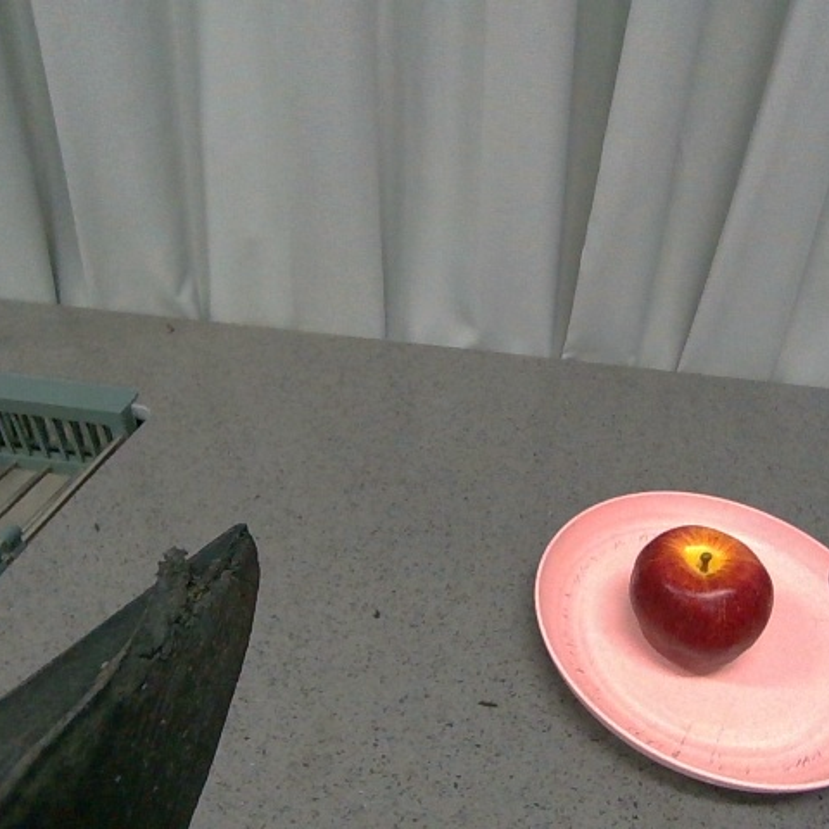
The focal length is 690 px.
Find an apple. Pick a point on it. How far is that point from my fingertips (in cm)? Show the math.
Where the fingertips would meet: at (545, 550), depth ≈ 10.2 cm
Apple: at (702, 596), depth ≈ 38.5 cm
Ahead = object depth − fingertip depth = 38.5 − 10.2 = 28.3 cm
Right of the fingertips ≈ 11.6 cm
Down from the fingertips ≈ 7.8 cm
Distance = √(ahead² + right² + down²) = √(28.3² + 11.6² + 7.8²) = 31.6 cm
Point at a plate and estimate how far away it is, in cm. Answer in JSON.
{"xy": [607, 648], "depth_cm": 43.2}
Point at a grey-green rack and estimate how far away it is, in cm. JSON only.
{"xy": [28, 423], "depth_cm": 65.7}
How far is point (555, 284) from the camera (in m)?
0.724
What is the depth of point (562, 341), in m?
0.765
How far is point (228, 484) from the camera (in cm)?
56.4
